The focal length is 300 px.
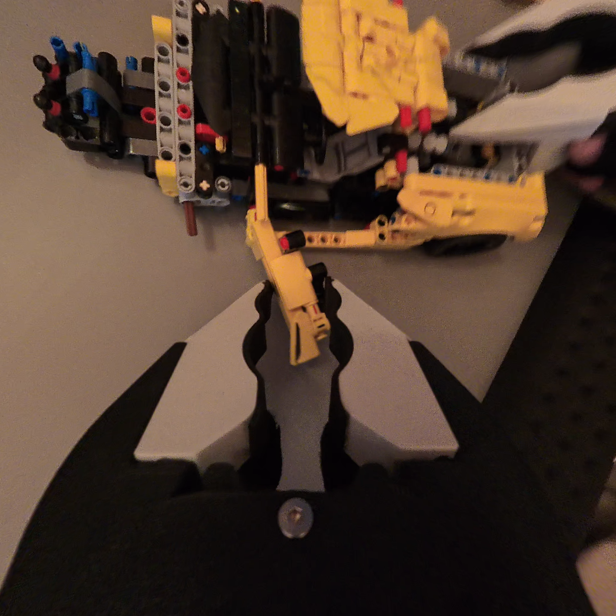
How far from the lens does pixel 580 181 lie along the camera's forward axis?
218 mm

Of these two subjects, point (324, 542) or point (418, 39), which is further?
point (418, 39)

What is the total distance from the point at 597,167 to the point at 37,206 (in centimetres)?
28.7

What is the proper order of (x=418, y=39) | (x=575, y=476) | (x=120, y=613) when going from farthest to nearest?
(x=575, y=476), (x=418, y=39), (x=120, y=613)

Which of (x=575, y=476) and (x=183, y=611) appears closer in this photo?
(x=183, y=611)

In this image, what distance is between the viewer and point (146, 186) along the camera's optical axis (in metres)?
0.15

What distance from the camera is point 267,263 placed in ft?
0.44

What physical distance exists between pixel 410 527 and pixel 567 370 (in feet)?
0.75

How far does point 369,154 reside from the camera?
0.14 metres

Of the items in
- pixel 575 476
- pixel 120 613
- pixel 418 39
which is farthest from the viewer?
pixel 575 476

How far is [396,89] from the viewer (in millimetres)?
118

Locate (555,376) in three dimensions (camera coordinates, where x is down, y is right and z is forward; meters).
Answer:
(0.047, 0.169, 0.208)

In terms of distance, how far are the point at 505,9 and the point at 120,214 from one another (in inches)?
12.62

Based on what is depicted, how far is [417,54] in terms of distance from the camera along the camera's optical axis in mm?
124

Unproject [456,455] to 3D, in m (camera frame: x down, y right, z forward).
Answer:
(0.031, 0.031, 0.064)

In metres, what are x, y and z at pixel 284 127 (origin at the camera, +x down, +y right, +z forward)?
(-0.078, -0.010, 0.128)

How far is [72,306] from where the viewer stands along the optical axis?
0.455 ft

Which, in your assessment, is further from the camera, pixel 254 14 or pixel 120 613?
pixel 254 14

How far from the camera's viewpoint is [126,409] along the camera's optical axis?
0.07 metres

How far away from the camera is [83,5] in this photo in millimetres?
144

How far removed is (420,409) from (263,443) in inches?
4.61

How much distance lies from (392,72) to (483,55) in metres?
0.09

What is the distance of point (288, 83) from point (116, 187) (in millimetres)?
96
